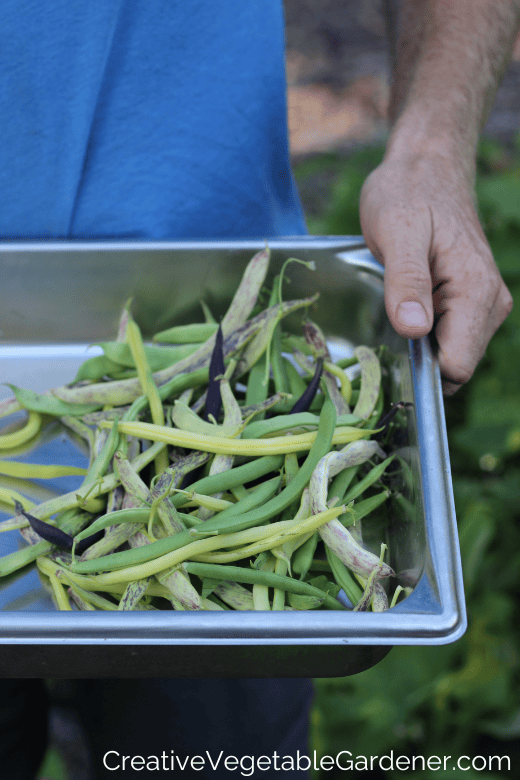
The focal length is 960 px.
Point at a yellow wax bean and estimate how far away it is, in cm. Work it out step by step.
Location: (236, 443)
Endpoints: (100, 425), (374, 431)
Apparent size = sqrt((374 - 100)**2 + (431 - 425)**2) = 274 px
Physical size ~ 16.5 cm
Depth = focal length * physical size / apparent size = 960 * 16.5 / 274 = 57.8 cm
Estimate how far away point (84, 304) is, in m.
0.71
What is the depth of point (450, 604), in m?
0.49
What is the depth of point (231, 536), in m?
0.54
